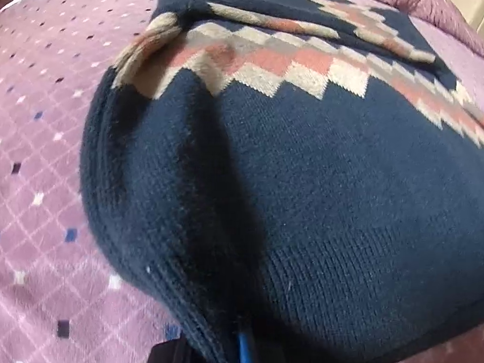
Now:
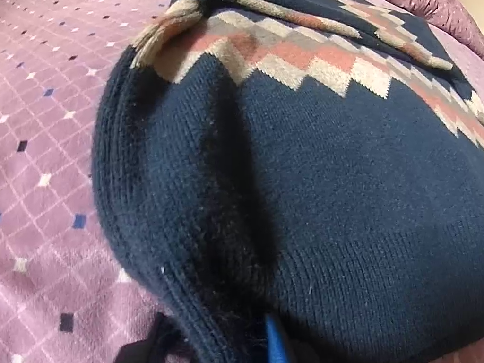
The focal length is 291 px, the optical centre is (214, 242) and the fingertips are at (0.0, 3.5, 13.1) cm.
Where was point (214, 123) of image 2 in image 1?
[191, 133]
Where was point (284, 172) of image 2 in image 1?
[261, 177]
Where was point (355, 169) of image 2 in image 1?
[331, 169]
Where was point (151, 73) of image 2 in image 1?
[132, 91]
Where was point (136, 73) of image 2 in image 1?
[117, 93]
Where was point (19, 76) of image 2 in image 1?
[10, 100]
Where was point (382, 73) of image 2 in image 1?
[360, 71]
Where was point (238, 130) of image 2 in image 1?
[215, 139]
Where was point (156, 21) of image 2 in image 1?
[135, 40]
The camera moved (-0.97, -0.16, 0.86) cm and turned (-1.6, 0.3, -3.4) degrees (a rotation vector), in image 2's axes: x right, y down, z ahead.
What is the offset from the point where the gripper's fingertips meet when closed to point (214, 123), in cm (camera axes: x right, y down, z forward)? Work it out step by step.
Same point in image 1: (191, 133)
Lens distortion: too large to triangulate
Estimated depth ≈ 13.6 cm
Right of the camera ≈ 0.0 cm
Down from the camera ≈ -5.9 cm
From the fingertips = (right, down, depth) − fingertips = (0.0, -5.9, 13.6) − (0.0, 3.5, 13.1) = (0.0, -9.4, 0.5) cm
Between the fingers? no
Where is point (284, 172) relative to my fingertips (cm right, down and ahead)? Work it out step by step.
Same point in image 1: (261, 177)
Lens distortion: too large to triangulate
Estimated depth ≈ 14.0 cm
Right of the camera ≈ 3.5 cm
Down from the camera ≈ -3.5 cm
From the fingertips = (right, down, depth) − fingertips = (3.5, -3.5, 14.0) − (0.0, 3.5, 13.1) = (3.5, -7.0, 0.9) cm
Between the fingers? no
